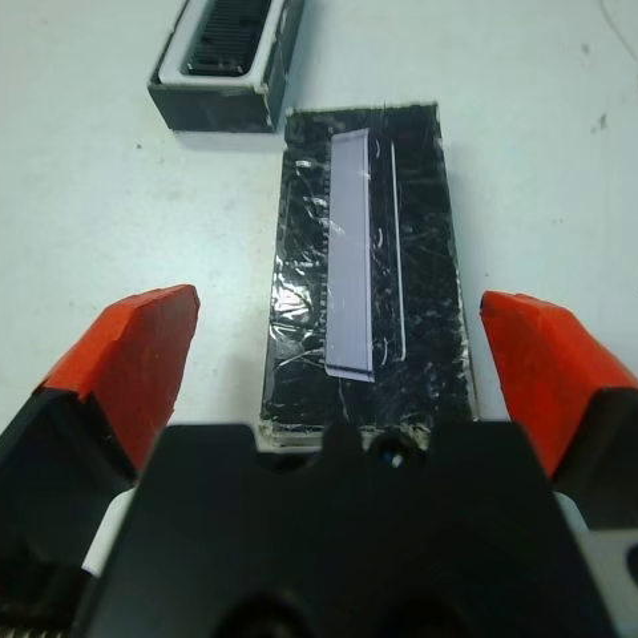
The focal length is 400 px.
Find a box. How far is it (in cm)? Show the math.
Position in the image: (368, 331)
Opposite edges: (273, 280), (456, 269)
Size in the image = sqrt((456 - 273)^2 + (280 - 269)^2) = 183 px
True size: about 5.3 cm
Depth = focal length * true size / size in the image = 400 * 5.3 / 183 = 11.6 cm
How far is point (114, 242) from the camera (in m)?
0.154
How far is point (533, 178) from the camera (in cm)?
15.7
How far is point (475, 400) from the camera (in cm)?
10.1
